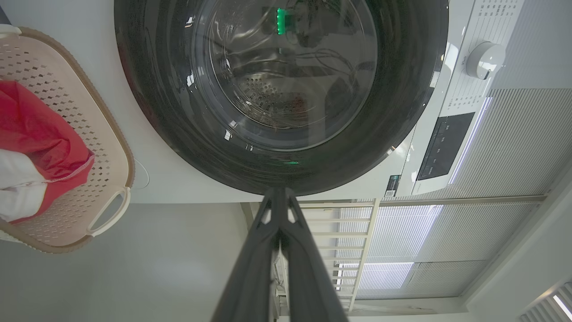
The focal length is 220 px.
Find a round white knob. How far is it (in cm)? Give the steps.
Location: (485, 61)
Opposite edges: (479, 78), (491, 42)
Size in pixels = √((491 - 479)² + (78 - 42)²) = 38 px
Actual size ≈ 5.7 cm
Distance from the camera = focal length × actual size / size in pixels = 220 × 5.7 / 38 = 33.0 cm
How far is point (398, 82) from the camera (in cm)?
32.8
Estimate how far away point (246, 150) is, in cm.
44.0
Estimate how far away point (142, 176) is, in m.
0.50
